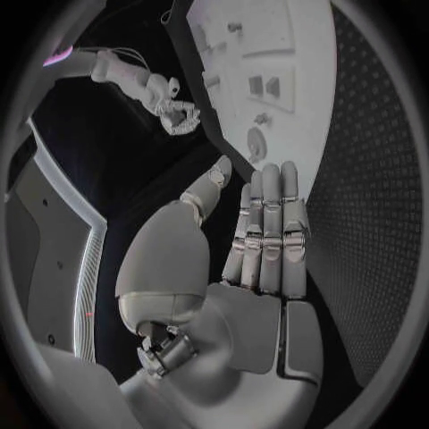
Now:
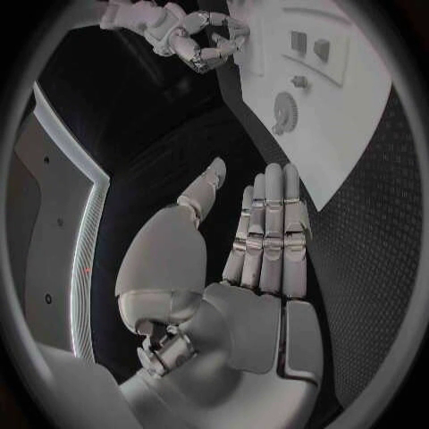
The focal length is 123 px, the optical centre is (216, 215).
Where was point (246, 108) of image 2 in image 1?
[227, 144]
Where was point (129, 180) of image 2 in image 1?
[126, 223]
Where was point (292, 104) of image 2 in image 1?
[260, 136]
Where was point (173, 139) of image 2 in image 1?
[166, 180]
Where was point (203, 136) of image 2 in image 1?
[193, 173]
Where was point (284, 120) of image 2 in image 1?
[256, 151]
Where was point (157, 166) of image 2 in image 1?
[152, 207]
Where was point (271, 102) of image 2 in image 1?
[245, 137]
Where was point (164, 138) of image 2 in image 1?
[157, 179]
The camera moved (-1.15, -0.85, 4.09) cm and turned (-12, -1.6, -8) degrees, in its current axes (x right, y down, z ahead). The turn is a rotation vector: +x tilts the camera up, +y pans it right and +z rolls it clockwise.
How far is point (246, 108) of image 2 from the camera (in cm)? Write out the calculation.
In image 1: (227, 144)
Lens distortion: too large to triangulate
Estimated depth ≈ 37.2 cm
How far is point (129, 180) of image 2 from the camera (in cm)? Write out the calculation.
In image 1: (126, 223)
Lens distortion: too large to triangulate
Estimated depth ≈ 112.8 cm
